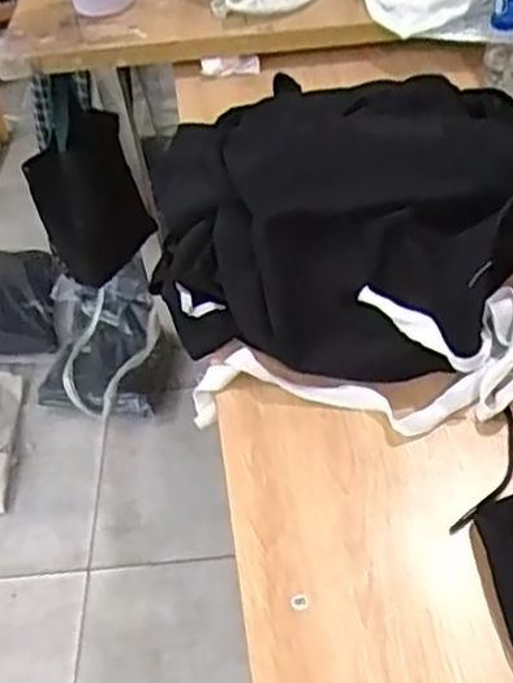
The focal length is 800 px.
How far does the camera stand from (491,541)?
21.76 inches

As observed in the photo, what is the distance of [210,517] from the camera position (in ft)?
4.666

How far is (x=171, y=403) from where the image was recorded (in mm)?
1592

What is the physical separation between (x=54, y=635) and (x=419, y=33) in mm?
1070

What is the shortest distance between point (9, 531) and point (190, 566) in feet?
1.141

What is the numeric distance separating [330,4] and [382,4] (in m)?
0.084

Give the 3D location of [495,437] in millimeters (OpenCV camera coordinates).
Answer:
(188, 76, 616)

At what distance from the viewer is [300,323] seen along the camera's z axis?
0.678m

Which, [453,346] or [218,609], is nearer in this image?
[453,346]

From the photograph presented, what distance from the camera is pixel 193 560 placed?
1.378m

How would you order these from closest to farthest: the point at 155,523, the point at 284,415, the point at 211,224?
the point at 284,415 → the point at 211,224 → the point at 155,523

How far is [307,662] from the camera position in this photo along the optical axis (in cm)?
50.6

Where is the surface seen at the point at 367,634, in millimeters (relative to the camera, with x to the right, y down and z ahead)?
(73, 193, 517)

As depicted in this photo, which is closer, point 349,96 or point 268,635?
point 268,635

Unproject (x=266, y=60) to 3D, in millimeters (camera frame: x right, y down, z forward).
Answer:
(14, -368, 1068)

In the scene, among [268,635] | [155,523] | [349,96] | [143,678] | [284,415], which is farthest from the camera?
[155,523]

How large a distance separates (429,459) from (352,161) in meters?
0.291

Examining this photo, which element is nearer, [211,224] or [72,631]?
[211,224]

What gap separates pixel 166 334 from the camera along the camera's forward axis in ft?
5.480

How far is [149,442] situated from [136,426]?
0.046 metres

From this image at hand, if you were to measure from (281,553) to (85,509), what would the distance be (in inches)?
39.32

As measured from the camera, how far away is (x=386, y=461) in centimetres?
60.7

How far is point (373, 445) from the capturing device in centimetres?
61.7
